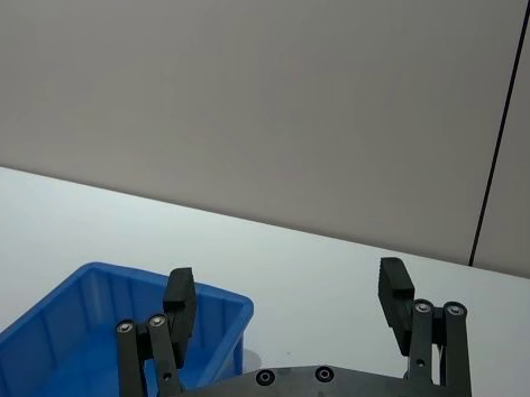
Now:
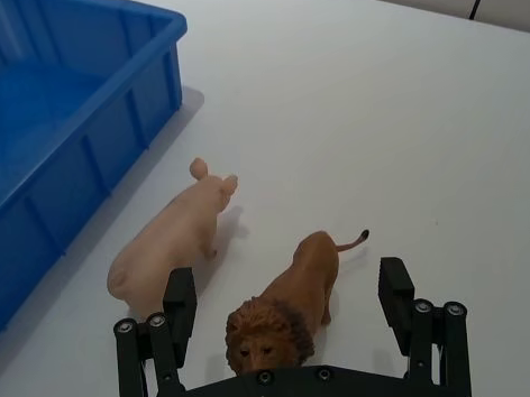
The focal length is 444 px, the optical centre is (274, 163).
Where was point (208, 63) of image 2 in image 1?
[259, 322]
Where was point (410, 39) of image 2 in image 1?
[424, 289]
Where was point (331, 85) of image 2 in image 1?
[366, 342]
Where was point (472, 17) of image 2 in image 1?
[471, 263]
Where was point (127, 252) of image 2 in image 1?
out of view
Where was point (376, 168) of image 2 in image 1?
out of view
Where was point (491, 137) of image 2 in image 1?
[513, 392]
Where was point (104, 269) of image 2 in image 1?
out of view
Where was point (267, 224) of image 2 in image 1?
out of view
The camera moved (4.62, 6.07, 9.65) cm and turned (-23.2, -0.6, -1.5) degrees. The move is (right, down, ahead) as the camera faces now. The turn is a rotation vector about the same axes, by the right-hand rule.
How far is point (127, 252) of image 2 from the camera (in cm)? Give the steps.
Match in image 1: out of view, so can't triangulate
Depth ≈ 20.1 cm
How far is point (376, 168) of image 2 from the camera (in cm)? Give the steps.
Match in image 1: out of view, so can't triangulate
Depth ≈ 31.4 cm
